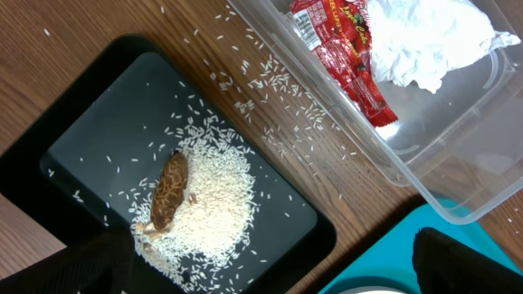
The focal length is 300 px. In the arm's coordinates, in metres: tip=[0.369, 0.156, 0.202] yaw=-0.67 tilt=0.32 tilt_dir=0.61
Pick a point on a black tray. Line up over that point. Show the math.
Black tray: pixel (106, 117)
Spot straight below the gripper: (255, 137)
Offset right in the picture ≈ -0.144 m
Offset up in the picture ≈ 0.021 m
Picture right, in the arm's axes = (cos(yaw), sin(yaw)) = (cos(-0.67), sin(-0.67)) = (0.784, -0.621)
Picture up, in the arm's axes = (-sin(yaw), cos(yaw)) = (0.621, 0.784)
Move = offset right · picture right + offset up · picture up = -0.144 · (0.784, -0.621) + 0.021 · (0.621, 0.784) = (-0.100, 0.106) m
Goal = tip + move = (0.369, 0.156) + (-0.100, 0.106) = (0.269, 0.262) m
Distance to move = √((-0.100)² + 0.106²) = 0.146 m
Lined up already (within 0.02 m)? 0.146 ≥ 0.02, so no
